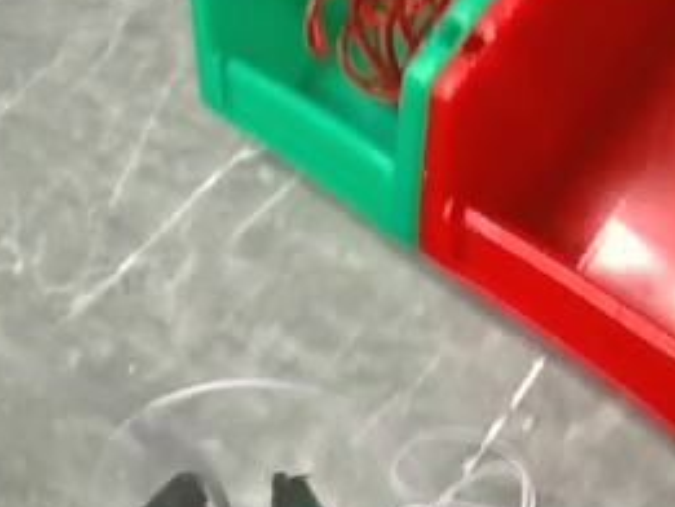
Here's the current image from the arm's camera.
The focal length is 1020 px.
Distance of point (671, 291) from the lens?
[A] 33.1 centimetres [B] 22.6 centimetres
A
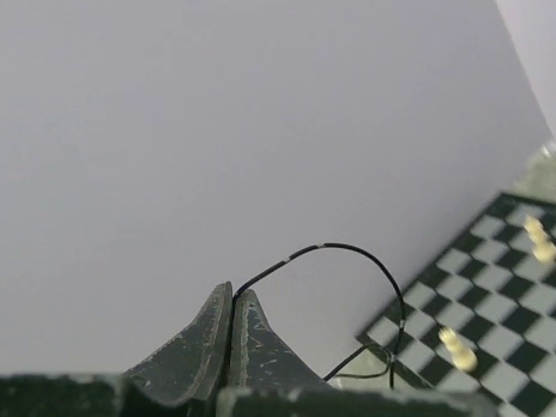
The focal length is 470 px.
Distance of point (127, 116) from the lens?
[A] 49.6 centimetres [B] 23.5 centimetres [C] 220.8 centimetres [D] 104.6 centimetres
A
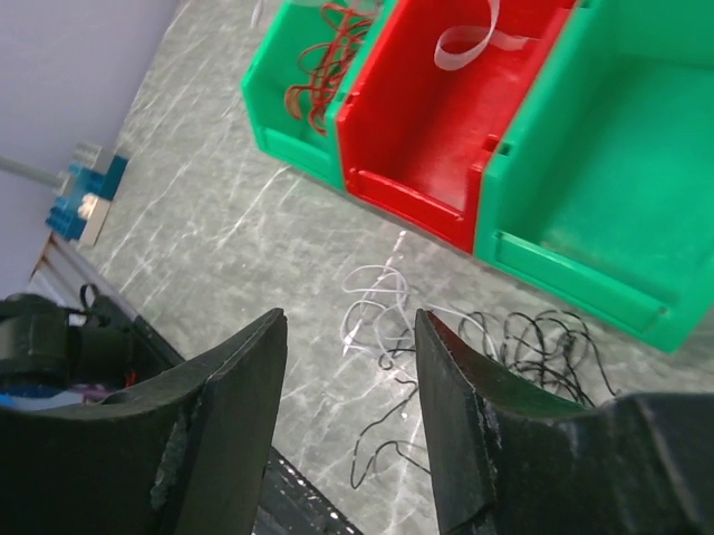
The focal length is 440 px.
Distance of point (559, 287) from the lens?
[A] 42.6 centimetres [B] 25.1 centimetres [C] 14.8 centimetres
B
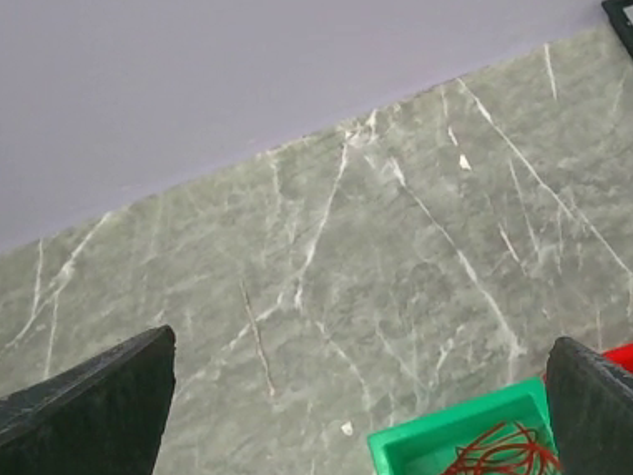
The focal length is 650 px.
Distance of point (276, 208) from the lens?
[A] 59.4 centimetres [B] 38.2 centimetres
A
